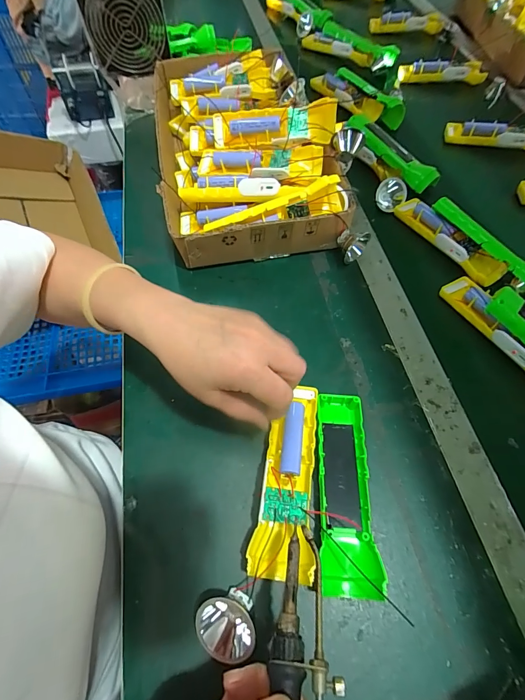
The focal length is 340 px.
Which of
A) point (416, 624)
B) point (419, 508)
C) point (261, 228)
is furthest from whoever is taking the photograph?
point (261, 228)

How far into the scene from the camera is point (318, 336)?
0.39 meters

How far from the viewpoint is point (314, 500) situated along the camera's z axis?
0.29 metres

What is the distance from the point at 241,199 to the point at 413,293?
0.831 feet

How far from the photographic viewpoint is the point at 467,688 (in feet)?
0.80

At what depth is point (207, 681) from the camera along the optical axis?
0.801ft

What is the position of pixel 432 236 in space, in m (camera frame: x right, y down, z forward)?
(0.226, -0.151, 0.452)

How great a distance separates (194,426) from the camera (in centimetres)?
33.5

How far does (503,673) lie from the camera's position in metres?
0.25

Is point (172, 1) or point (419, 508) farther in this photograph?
point (172, 1)

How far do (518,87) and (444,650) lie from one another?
0.92 metres

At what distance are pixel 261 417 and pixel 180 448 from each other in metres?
0.10

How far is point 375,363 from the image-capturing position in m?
0.37

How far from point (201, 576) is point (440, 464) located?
23.4 cm

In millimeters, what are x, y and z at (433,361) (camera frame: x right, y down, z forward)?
(188, 13, 374)

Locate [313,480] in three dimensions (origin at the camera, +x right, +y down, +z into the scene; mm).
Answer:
(44, 113, 296)

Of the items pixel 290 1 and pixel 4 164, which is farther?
pixel 290 1

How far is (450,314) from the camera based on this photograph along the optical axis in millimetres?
426

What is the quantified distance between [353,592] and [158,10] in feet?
2.58

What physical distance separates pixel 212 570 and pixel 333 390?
19.3cm

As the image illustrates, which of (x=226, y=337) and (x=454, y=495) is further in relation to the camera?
(x=454, y=495)

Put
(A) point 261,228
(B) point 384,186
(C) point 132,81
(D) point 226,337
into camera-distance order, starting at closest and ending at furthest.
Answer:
(D) point 226,337 < (A) point 261,228 < (B) point 384,186 < (C) point 132,81

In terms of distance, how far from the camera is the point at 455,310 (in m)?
0.41
